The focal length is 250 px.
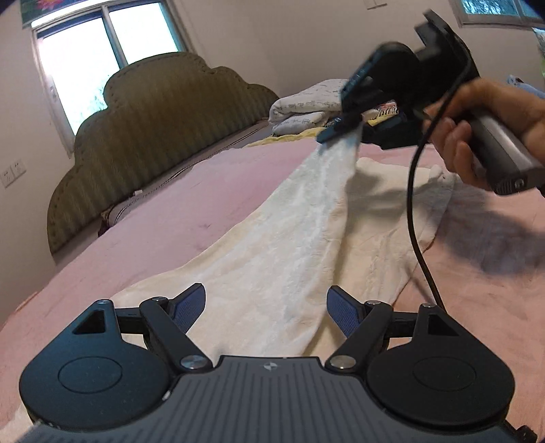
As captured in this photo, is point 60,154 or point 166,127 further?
point 166,127

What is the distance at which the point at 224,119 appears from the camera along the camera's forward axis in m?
1.799

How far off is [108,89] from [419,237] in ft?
5.670

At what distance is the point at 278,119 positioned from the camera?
102.4 centimetres

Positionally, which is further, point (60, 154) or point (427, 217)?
point (60, 154)

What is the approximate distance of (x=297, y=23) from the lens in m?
1.649

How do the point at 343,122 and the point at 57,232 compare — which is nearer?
the point at 343,122

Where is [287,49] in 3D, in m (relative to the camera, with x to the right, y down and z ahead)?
(0.163, -1.636, 1.886)

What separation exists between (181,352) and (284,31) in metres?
2.490

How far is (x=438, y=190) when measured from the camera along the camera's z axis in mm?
239

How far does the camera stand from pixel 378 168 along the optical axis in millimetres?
328

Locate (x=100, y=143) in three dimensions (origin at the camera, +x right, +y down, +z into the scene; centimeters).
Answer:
(-99.1, -50.8, 119.2)

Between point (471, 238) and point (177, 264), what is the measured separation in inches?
12.95

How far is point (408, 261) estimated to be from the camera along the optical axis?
180 mm

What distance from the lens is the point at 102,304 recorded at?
82mm

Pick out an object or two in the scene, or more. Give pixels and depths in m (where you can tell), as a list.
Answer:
- green scalloped headboard (153, 136): 1.420 m
- black cable (410, 212)
- pink blanket (177, 222): 0.449 m

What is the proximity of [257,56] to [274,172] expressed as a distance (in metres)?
2.130

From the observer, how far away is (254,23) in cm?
183.7
